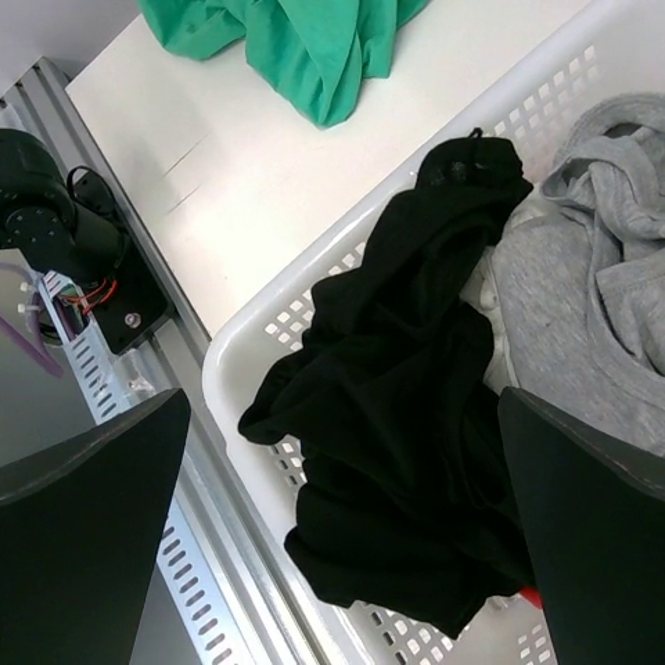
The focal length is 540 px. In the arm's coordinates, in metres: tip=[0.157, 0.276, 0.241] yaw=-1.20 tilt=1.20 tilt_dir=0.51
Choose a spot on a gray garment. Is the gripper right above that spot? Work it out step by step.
Gray garment: pixel (644, 301)
Spot straight below the gripper: (433, 445)
Offset right in the image ≈ 0.097 m
Offset up in the image ≈ 0.053 m
Image right, in the arm's axes = (cos(yaw), sin(yaw)) = (cos(-1.20), sin(-1.20)) = (0.362, -0.932)
Image up, in the arm's axes = (-sin(yaw), cos(yaw)) = (0.932, 0.362)
Move = offset right × image right + offset up × image up = 0.097 × (0.362, -0.932) + 0.053 × (0.932, 0.362) = (0.085, -0.071) m
New position = tip + move = (0.157, 0.276) + (0.085, -0.071) = (0.242, 0.205) m
Distance to move = √(0.085² + (-0.071)²) = 0.111 m
Lined up (within 0.02 m)? 0.111 ≥ 0.02, so no
